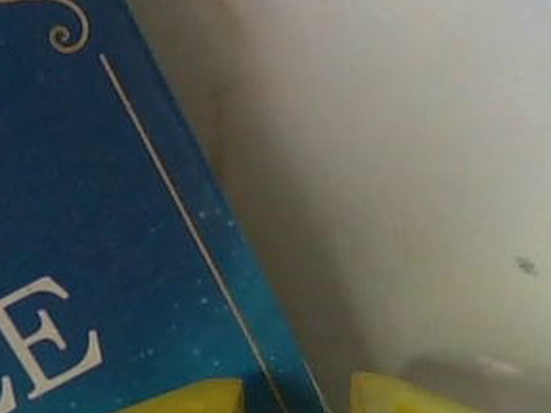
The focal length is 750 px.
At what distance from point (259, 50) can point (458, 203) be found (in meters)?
0.03

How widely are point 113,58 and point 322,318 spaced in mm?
47

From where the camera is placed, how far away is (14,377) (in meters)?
0.09

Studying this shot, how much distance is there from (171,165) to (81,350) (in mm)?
24

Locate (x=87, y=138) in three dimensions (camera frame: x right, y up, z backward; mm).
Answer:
(-21, 8, -84)

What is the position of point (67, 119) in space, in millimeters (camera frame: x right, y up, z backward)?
(-23, 10, -84)

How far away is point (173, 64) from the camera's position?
9.8cm

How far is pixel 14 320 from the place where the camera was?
0.281 ft

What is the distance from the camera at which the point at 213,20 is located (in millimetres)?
91

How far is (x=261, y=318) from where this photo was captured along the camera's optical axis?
9.0 centimetres

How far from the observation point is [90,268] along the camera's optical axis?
86 millimetres

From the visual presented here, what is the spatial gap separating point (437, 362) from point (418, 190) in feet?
0.08

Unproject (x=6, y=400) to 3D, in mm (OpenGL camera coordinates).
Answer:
(-30, -22, -87)

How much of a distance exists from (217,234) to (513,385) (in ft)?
0.14

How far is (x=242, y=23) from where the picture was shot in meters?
0.09

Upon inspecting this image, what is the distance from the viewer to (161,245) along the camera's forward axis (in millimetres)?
87

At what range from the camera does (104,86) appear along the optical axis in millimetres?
83
